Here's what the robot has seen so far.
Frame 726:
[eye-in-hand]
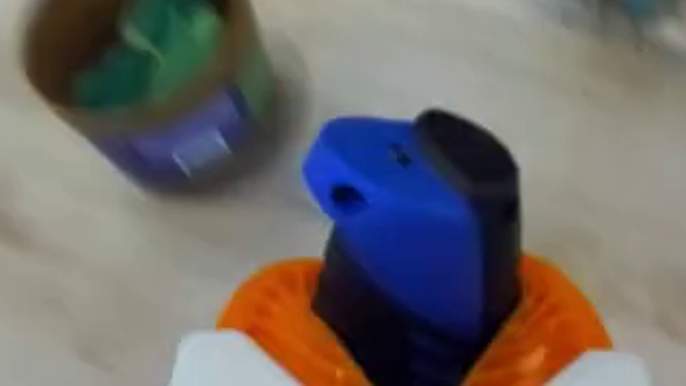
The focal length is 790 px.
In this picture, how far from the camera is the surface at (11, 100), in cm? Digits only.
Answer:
59.5
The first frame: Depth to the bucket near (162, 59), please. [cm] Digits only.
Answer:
46.3
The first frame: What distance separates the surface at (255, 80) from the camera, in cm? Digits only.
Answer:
49.1
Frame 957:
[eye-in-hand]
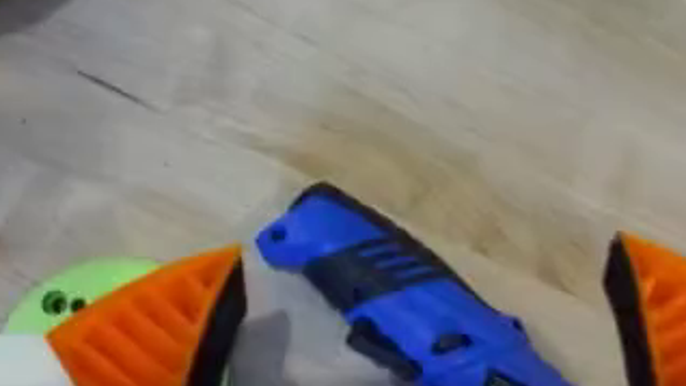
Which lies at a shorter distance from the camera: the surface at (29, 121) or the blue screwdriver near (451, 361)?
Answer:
blue screwdriver near (451, 361)
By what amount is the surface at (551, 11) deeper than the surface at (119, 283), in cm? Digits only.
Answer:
8.9
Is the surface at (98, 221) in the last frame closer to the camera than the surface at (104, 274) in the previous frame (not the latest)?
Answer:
yes
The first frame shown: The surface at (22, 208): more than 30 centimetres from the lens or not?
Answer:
yes
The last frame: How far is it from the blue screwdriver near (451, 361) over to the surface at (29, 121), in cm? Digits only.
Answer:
21.2
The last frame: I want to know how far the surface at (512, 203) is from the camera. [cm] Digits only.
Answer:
38.2
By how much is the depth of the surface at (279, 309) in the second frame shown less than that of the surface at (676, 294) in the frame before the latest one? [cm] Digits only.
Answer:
7.9
